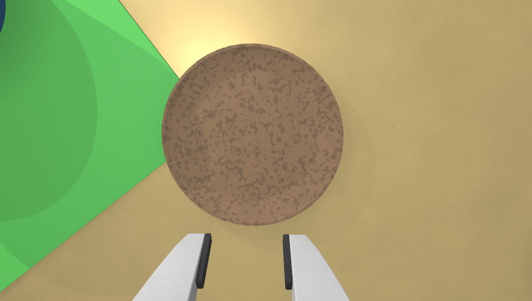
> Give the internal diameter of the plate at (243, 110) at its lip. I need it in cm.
14 centimetres.
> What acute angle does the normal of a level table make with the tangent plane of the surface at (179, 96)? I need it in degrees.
61 degrees.
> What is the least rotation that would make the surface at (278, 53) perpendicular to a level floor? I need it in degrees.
55 degrees.
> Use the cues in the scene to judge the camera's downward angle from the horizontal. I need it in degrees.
79 degrees.
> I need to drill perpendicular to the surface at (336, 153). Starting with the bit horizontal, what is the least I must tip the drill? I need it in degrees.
56 degrees.
